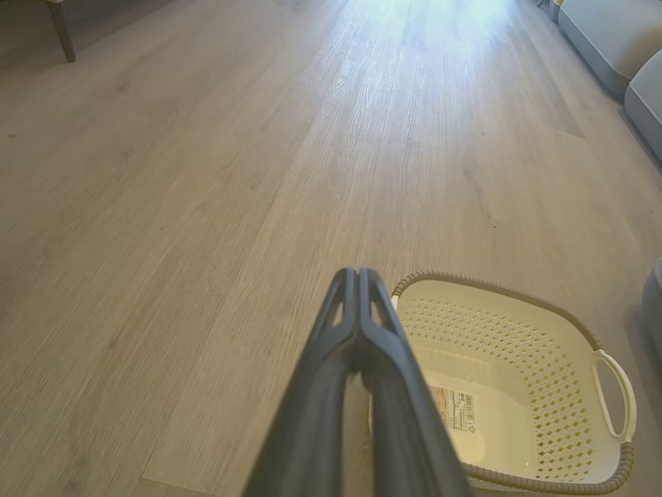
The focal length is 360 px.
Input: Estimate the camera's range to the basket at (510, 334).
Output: 52.7cm
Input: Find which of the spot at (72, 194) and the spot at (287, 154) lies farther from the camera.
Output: the spot at (287, 154)
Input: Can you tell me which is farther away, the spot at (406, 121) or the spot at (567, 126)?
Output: the spot at (567, 126)
